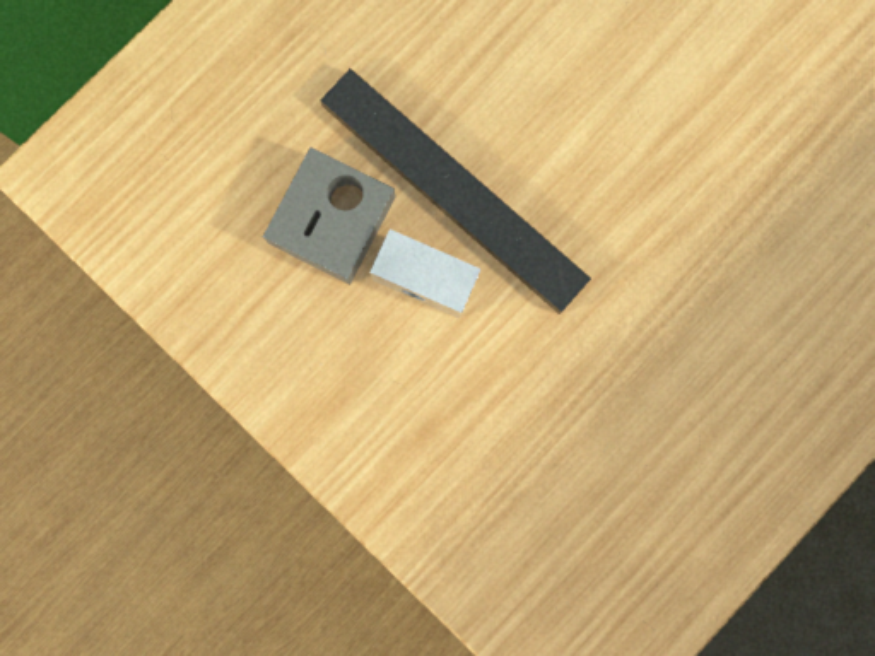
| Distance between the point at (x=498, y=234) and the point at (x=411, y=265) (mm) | 65 |
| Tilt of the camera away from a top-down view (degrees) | 6 |
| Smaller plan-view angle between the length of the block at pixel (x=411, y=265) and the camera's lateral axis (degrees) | 24 |
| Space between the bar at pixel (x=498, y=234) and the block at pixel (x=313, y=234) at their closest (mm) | 13 |
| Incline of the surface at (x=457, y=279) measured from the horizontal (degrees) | 0 |
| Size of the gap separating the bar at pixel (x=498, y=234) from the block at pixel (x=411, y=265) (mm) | 17 |
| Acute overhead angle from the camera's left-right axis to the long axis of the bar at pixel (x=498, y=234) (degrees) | 42 |
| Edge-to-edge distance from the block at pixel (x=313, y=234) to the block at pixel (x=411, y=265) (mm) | 10 |
